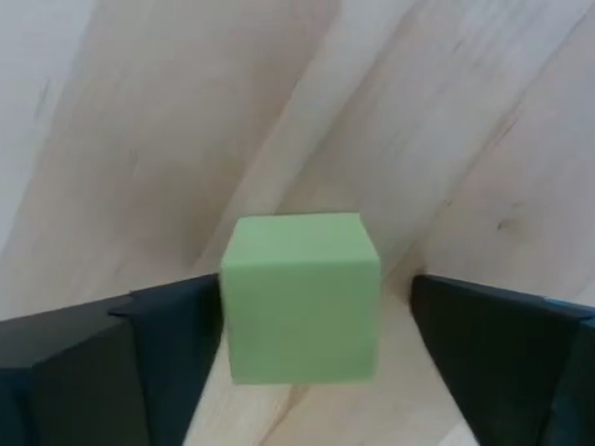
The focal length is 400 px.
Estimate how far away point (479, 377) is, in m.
0.080
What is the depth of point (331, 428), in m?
0.119
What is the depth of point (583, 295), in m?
0.104
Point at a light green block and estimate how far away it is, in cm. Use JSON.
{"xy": [300, 295], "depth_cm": 7.7}
